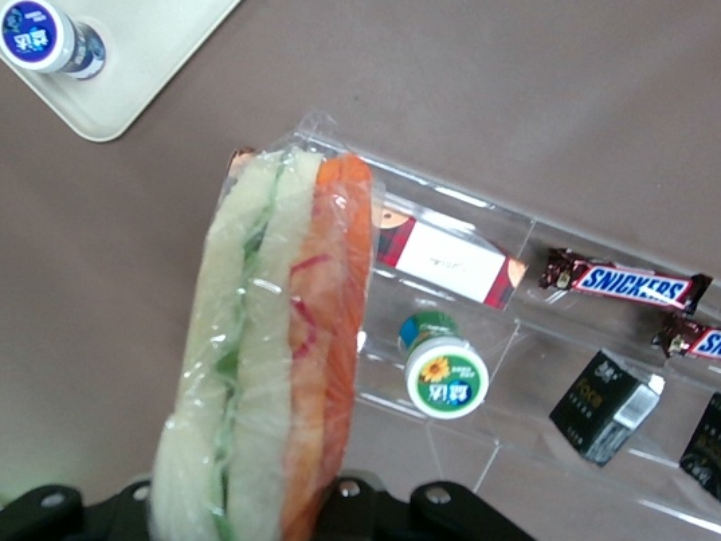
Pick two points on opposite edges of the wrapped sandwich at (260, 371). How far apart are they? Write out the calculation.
Actual size ≈ 4.2 cm
Edge pixels: (184, 354), (351, 393)
Apparent size = √((351 - 184)² + (393 - 354)²) = 171 px
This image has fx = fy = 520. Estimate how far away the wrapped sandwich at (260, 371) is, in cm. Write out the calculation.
Depth = focal length × actual size / apparent size = 520 × 4.2 / 171 = 12.8 cm
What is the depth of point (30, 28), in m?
0.399
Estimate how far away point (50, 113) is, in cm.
49.6
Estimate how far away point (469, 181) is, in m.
0.485
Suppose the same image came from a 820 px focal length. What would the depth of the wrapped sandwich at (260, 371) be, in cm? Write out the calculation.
Depth = focal length × actual size / apparent size = 820 × 4.2 / 171 = 20.1 cm
